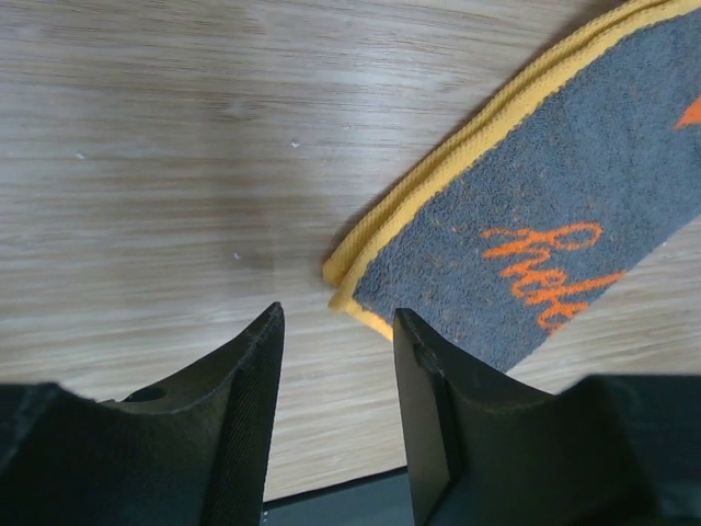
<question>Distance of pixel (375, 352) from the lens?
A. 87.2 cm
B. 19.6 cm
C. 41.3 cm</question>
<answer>B. 19.6 cm</answer>
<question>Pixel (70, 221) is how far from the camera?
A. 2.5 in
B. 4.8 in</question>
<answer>B. 4.8 in</answer>
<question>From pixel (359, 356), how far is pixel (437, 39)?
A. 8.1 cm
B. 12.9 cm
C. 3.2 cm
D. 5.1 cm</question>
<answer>B. 12.9 cm</answer>
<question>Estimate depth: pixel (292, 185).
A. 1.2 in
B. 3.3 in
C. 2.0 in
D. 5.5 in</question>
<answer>D. 5.5 in</answer>
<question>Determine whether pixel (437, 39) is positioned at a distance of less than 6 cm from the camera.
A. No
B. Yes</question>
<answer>A. No</answer>
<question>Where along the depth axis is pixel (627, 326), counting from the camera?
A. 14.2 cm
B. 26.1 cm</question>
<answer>B. 26.1 cm</answer>
